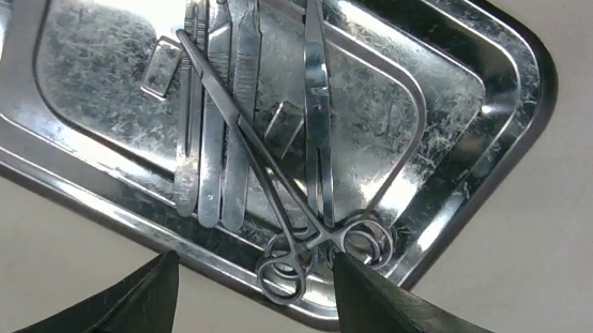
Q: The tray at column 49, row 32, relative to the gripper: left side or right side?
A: left
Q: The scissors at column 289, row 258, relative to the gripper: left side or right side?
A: right
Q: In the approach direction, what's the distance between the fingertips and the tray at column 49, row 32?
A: around 9.7 centimetres
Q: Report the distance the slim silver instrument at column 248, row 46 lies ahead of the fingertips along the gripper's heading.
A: around 8.6 centimetres
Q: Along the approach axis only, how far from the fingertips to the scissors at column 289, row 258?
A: around 3.8 centimetres
